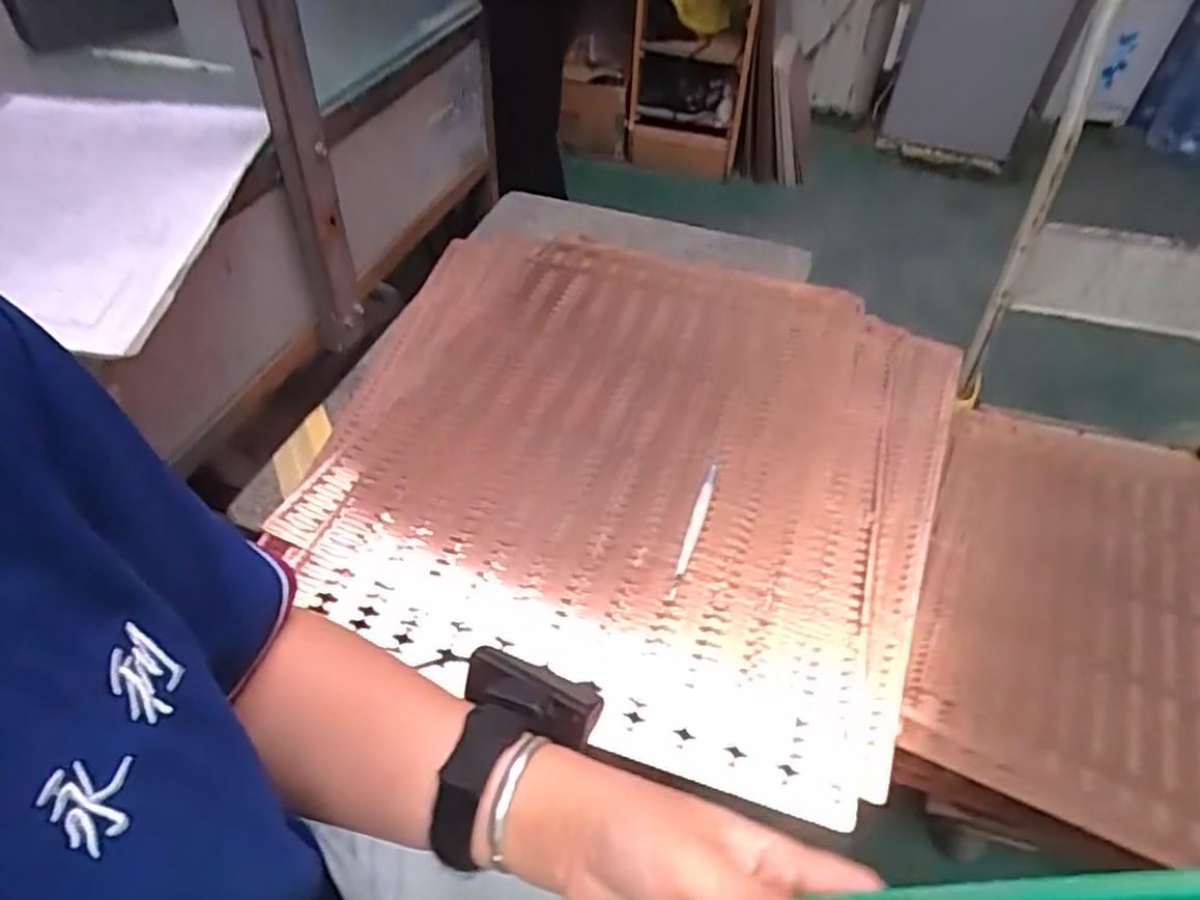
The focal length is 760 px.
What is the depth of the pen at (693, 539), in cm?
59.2
